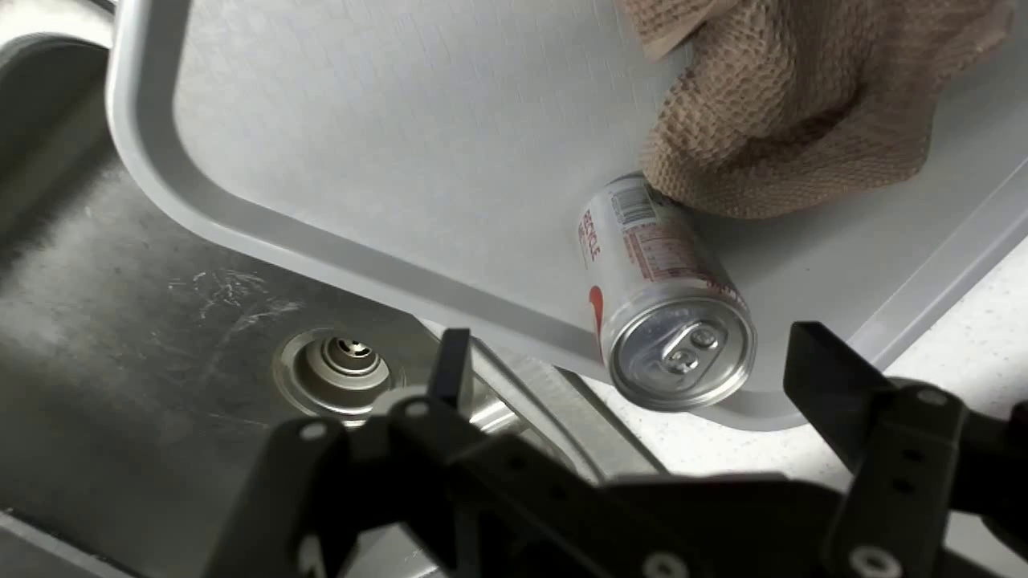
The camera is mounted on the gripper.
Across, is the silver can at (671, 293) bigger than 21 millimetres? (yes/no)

Yes.

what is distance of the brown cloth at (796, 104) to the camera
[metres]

0.226 metres.

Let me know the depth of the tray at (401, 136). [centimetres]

27.2 centimetres.

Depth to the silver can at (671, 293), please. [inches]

8.0 inches.

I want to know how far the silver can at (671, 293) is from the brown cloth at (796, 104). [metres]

0.093 metres.

